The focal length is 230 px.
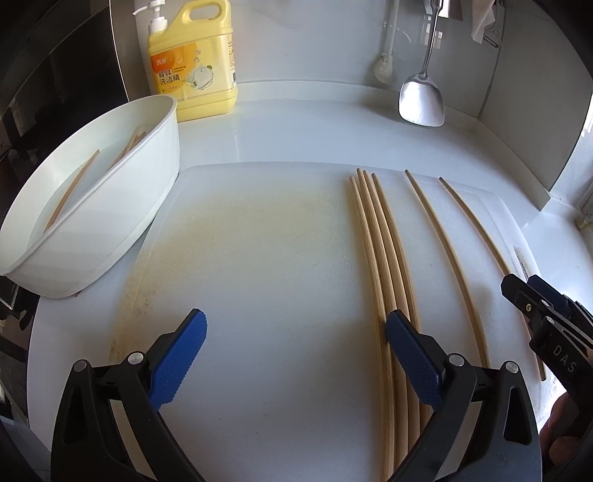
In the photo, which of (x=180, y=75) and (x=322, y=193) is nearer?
(x=322, y=193)

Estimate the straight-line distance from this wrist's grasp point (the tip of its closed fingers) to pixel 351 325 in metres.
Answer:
0.034

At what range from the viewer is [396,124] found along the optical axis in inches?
12.42

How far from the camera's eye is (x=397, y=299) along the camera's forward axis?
12.9 centimetres

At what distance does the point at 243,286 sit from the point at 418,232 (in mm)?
138

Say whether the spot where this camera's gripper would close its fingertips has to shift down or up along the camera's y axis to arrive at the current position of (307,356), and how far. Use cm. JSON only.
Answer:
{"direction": "down", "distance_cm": 2.3}

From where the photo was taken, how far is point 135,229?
151 millimetres

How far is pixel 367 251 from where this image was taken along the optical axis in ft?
0.494

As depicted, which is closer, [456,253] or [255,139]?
[456,253]

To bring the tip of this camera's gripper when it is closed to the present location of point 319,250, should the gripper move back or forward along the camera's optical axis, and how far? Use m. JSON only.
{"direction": "forward", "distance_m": 0.021}

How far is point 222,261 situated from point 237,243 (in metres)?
0.017

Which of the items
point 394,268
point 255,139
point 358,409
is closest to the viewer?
point 358,409

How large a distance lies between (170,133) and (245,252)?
130 mm

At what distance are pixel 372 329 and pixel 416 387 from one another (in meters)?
0.052

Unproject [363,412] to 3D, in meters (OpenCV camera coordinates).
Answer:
(0.035, 0.086, 0.093)

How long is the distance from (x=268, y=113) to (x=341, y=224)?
0.262m

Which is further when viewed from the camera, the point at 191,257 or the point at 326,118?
the point at 326,118

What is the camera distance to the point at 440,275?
14.1cm

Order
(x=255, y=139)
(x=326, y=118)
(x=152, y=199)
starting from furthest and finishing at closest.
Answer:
(x=326, y=118) → (x=255, y=139) → (x=152, y=199)

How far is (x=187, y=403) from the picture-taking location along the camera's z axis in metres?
0.093

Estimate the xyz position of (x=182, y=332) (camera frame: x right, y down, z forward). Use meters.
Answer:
(-0.049, 0.036, 0.084)

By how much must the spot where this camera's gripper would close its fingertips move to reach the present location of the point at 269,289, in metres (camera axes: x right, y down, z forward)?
(-0.016, -0.010, 0.005)

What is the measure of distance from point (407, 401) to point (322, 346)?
60mm

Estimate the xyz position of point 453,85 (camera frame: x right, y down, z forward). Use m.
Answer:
(0.338, -0.351, 0.307)

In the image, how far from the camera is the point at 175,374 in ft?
0.231

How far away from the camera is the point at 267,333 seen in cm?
11.9

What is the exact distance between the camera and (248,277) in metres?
0.139
